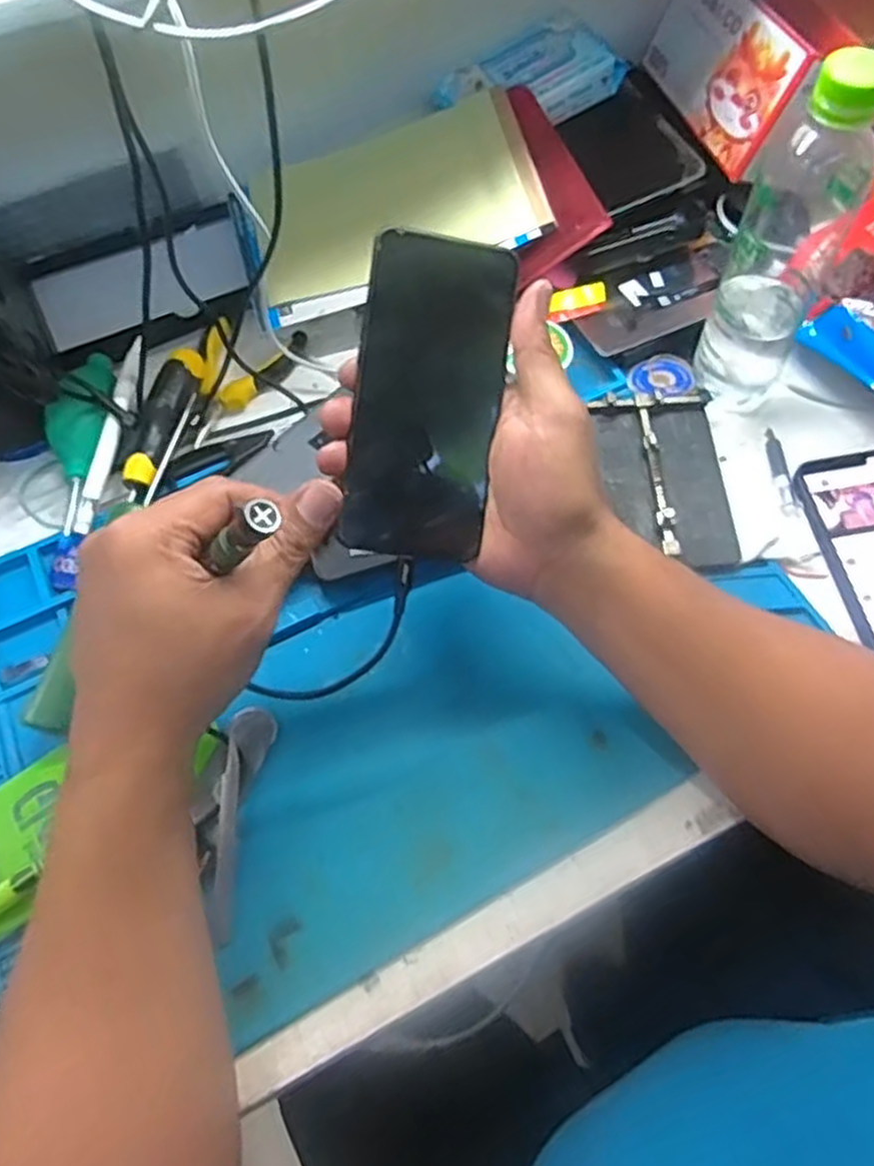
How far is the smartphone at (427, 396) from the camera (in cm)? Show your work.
Edge pixels: (450, 237), (403, 558)
Actual size across the line of sight: about 16.1 cm
Apparent size = sqrt((450 - 403)^2 + (558 - 237)^2) = 324 px
Focal length: about 770 px
Depth = focal length * actual size / apparent size = 770 * 16.1 / 324 = 38.3 cm
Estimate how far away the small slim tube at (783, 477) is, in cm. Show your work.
Edge pixels: (766, 429), (792, 515)
Actual size across the line of sight: about 6.1 cm
Apparent size = sqrt((792 - 766)^2 + (515 - 429)^2) = 90 px
Depth = focal length * actual size / apparent size = 770 * 6.1 / 90 = 52.2 cm
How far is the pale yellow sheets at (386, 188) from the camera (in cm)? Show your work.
Edge pixels: (263, 289), (542, 184)
Actual size across the line of sight: about 22.4 cm
Apparent size = sqrt((542 - 263)^2 + (289 - 184)^2) = 298 px
Depth = focal length * actual size / apparent size = 770 * 22.4 / 298 = 57.9 cm
